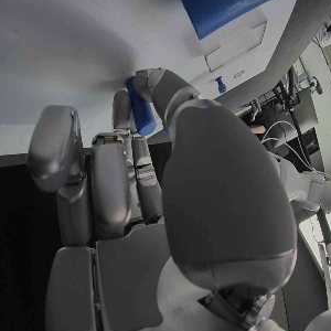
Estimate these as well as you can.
Query: Tell me which of the surface at column 98, row 13 and the peg located at column 140, row 105 sits nearer to the lens. Return JSON.
Result: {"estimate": "surface at column 98, row 13"}
Query: Find the distance between the surface at column 84, row 122 and the camera. Report lengths in cm. Return JSON.
Result: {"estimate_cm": 17.3}
Query: i need the depth for the surface at column 292, row 77
Report lengths in cm. Return JSON.
Result: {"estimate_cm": 56.9}
